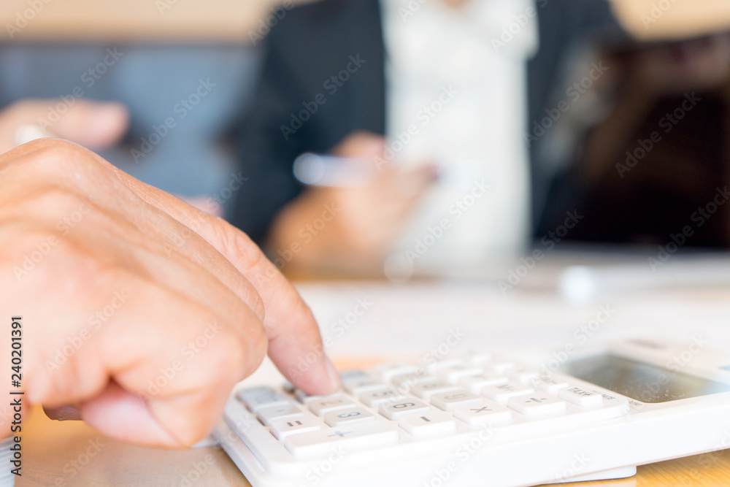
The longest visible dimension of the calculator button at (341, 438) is 3.3 centimetres.
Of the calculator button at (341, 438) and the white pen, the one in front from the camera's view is the calculator button.
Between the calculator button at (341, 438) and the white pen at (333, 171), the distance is 44.1 centimetres.
